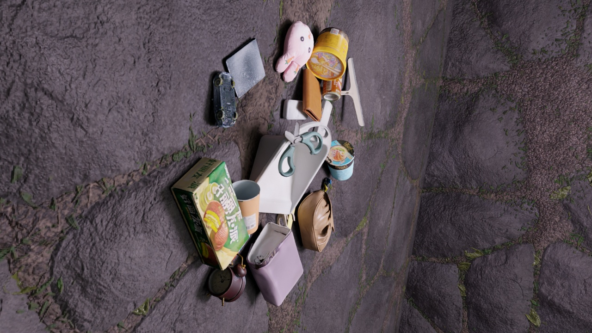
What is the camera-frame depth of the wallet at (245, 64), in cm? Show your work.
Edge pixels: (255, 39), (238, 97)
True size across the view ≈ 14.3 cm
Apparent size = sqrt((255 - 238)^2 + (97 - 39)^2) = 60 px
Focal length ≈ 420 px
Distance = focal length * true size / apparent size = 420 * 14.3 / 60 = 100.1 cm
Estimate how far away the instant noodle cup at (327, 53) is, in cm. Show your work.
Edge pixels: (327, 27), (327, 80)
True size across the view ≈ 15.6 cm
Apparent size = 80 - 27 = 53 px
Distance = focal length * true size / apparent size = 420 * 15.6 / 53 = 123.6 cm
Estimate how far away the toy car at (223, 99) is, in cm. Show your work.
Edge pixels: (221, 71), (226, 127)
True size across the view ≈ 12.3 cm
Apparent size = sqrt((226 - 221)^2 + (127 - 71)^2) = 56 px
Distance = focal length * true size / apparent size = 420 * 12.3 / 56 = 92.2 cm
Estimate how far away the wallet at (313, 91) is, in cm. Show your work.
Edge pixels: (312, 72), (312, 119)
True size across the view ≈ 13.7 cm
Apparent size = 119 - 72 = 47 px
Distance = focal length * true size / apparent size = 420 * 13.7 / 47 = 122.4 cm
